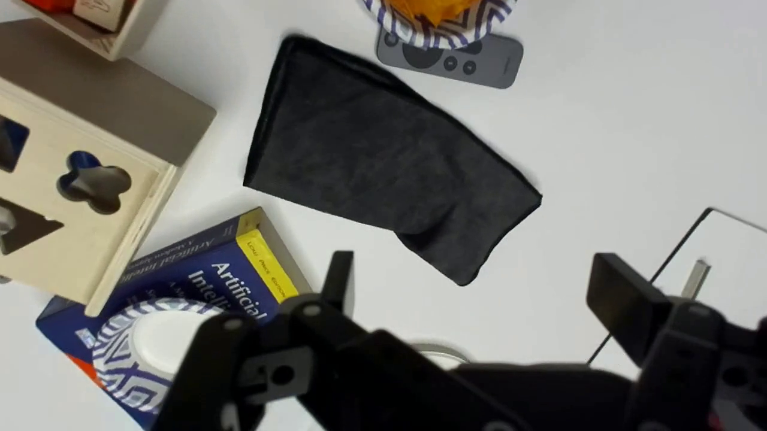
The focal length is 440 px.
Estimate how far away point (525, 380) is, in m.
0.092
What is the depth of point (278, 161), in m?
0.429
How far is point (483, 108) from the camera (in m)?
0.444
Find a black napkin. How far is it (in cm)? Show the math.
Location: (363, 154)
Opposite edges: (263, 103), (520, 222)
Span in the image = sqrt((520 - 263)^2 + (222 - 103)^2) = 283 px
Actual span ≈ 30.7 cm
Depth = focal length * actual span / span in the image = 440 * 30.7 / 283 = 47.7 cm
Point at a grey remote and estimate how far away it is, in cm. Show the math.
Location: (483, 63)
Opposite edges: (379, 39), (519, 65)
Span in the image = sqrt((519 - 379)^2 + (65 - 39)^2) = 142 px
Actual span ≈ 13.8 cm
Depth = focal length * actual span / span in the image = 440 * 13.8 / 142 = 42.8 cm
